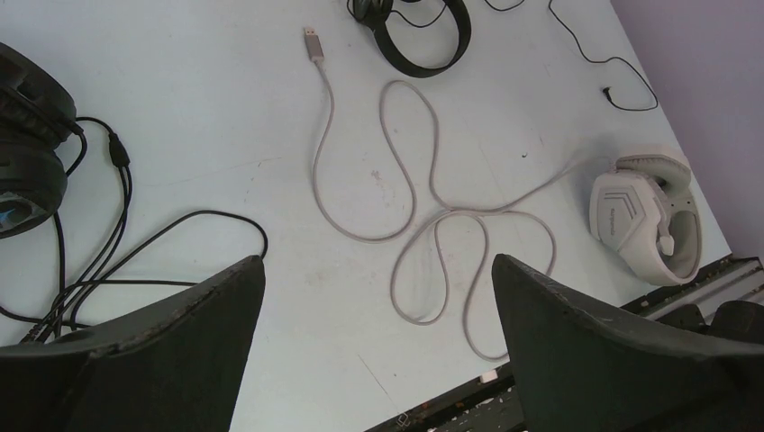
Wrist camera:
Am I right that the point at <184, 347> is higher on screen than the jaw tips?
no
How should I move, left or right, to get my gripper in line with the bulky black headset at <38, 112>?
left
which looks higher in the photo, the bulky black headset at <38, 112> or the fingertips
the bulky black headset at <38, 112>
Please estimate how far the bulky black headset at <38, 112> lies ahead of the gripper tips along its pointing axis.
7 inches
